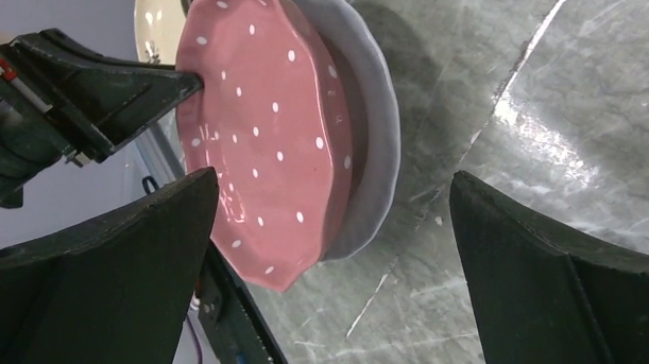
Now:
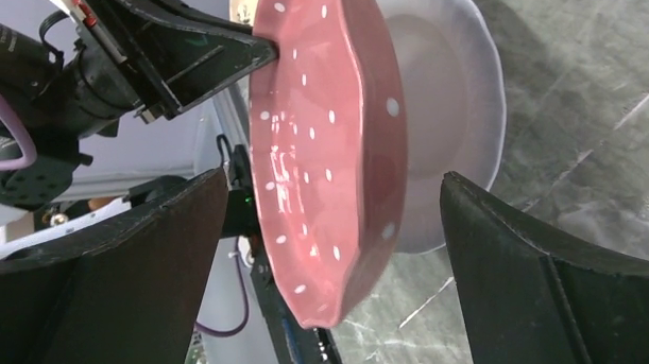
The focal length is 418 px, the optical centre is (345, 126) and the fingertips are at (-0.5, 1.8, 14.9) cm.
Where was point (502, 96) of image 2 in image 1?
[393, 95]
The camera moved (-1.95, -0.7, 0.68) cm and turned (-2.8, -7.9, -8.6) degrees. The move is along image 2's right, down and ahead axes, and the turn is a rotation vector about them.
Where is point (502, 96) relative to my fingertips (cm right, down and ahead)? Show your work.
Same point in image 1: (393, 95)
Lens distortion: small
Corrected for the turn = (393, 95) rotated by (2.8, 7.9, 8.6) degrees = (459, 86)
Shift in x = 459 - 502 = -43 px
Pixels from centre = 459 - 345 = 114 px
Depth = (focal length · move right - pixels from centre · move ahead) / shift = (418 · (-1.95) - 114 · 0.68) / (-43) = (-815.1 - 77.52) / (-43) = -892.62 / (-43) = 20.8 cm
Right of the camera = (x - centre x) · depth / focal length = (502 - 345) · 20.8 / 418 = 7.8 cm
Down from the camera = (y - centre y) · depth / focal length = (96 - 126) · 20.8 / 418 = -1.5 cm
Offset = (right, down, depth) - fingertips = (7.8, -1.5, 20.8) - (-0.5, 1.8, 14.9) = (8.3, -3.3, 5.9) cm
Between the fingers? no
